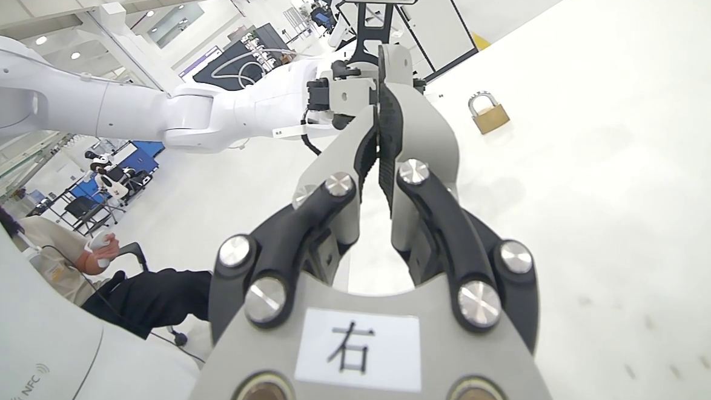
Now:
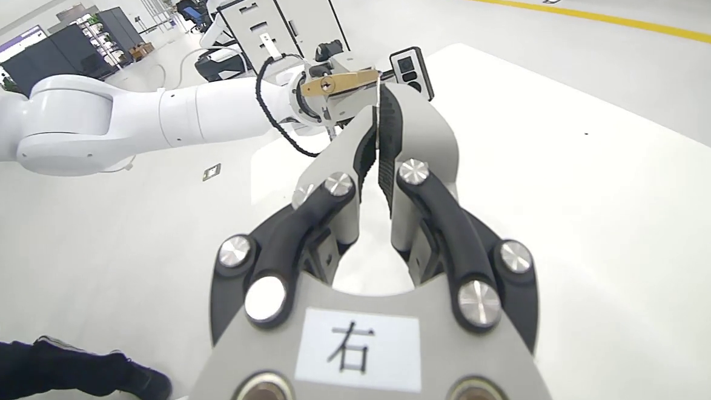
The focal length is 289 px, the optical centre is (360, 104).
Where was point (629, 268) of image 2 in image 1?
out of view
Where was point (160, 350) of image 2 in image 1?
hidden
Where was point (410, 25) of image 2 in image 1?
out of view
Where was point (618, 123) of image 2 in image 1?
out of view
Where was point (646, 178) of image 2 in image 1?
out of view
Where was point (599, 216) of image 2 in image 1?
out of view
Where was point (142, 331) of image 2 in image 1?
hidden
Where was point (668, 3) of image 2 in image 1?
out of view
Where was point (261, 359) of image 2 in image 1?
on the gripper
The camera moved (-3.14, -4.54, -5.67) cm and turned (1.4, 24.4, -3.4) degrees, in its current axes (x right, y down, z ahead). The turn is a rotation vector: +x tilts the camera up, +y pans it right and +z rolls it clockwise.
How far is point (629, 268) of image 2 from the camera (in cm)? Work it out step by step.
Match in image 1: out of view, so can't triangulate
Depth by eye ~ 26.0 cm
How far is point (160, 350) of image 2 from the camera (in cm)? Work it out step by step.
Match in image 1: hidden, so can't triangulate
Depth by eye ~ 115.0 cm
